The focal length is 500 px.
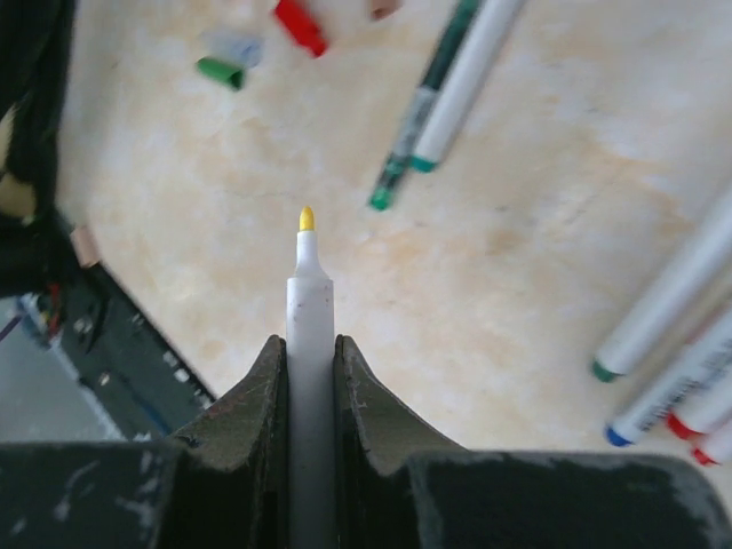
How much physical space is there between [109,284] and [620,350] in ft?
1.20

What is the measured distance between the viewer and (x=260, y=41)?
26.8 centimetres

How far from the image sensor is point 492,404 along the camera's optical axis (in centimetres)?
23.3

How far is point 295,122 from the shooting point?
26.5cm

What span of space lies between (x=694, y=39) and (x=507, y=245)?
0.09 meters

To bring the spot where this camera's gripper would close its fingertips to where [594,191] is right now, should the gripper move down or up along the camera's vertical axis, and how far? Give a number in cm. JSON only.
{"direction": "up", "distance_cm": 5.3}

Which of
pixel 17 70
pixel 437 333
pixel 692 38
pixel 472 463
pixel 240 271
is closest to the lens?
pixel 472 463

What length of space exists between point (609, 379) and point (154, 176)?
0.989ft

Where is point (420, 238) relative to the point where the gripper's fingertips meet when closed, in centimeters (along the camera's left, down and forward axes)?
(-4.0, -3.9, 9.0)

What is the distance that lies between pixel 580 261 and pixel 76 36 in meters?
0.39

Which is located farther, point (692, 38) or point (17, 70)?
point (17, 70)

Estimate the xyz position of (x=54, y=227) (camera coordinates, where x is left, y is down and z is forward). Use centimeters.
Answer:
(27.8, -4.2, 42.0)

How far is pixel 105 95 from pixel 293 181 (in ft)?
0.63

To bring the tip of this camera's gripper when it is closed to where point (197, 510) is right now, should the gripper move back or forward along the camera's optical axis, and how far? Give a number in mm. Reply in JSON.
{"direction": "back", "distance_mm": 104}

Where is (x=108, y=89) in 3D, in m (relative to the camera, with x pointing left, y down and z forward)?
(0.191, -0.136, 0.350)

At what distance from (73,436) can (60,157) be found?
27.0cm

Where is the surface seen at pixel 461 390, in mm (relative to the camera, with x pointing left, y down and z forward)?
(-45, 56, 240)

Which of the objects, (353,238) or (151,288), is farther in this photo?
(151,288)

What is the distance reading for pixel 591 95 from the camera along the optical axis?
19.0 cm

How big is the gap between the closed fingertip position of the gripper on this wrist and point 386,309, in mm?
110

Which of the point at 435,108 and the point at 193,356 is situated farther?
the point at 193,356

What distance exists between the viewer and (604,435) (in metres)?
0.21

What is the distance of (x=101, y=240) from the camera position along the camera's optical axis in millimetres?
391

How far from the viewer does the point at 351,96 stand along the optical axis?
0.24 meters

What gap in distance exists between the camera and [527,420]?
22.5 cm

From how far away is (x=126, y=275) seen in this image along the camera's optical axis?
1.243 ft

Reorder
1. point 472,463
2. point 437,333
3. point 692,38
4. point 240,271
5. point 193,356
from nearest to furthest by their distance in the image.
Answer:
point 472,463 < point 692,38 < point 437,333 < point 240,271 < point 193,356
